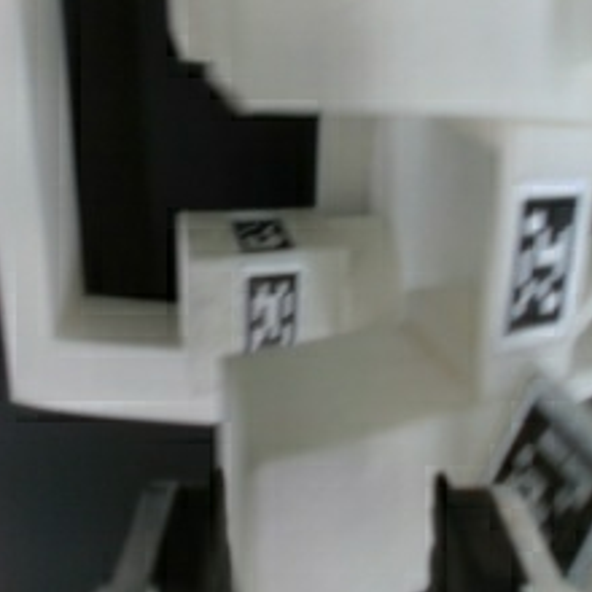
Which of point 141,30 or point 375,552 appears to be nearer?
point 375,552

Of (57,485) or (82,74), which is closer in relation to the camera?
(82,74)

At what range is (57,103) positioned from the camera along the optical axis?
0.568ft

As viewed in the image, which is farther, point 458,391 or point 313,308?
point 313,308

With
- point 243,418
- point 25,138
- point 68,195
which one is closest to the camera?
point 243,418

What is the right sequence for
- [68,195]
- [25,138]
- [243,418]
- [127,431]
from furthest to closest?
1. [127,431]
2. [68,195]
3. [25,138]
4. [243,418]

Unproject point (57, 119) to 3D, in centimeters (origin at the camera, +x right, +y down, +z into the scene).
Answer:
(-9.6, -4.0, 17.3)

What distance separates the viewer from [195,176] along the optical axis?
187mm

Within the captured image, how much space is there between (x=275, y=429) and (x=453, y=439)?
0.04 metres

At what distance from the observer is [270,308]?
6.59 inches

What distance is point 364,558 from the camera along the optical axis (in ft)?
0.34

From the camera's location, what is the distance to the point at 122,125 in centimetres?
18.2

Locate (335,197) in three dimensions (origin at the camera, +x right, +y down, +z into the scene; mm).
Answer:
(18, -25, 192)

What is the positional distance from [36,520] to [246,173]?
147mm

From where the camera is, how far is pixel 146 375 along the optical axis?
0.585 ft

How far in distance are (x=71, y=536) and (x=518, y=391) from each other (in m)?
0.21

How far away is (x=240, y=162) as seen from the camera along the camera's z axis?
18.6cm

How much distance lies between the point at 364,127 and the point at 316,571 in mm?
118

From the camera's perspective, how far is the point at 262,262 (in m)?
0.16

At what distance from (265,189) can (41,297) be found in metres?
0.09

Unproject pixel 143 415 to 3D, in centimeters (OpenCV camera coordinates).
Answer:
(-6.4, 2.8, 18.0)

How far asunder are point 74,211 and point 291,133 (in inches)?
3.79

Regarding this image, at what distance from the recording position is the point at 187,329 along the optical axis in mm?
164
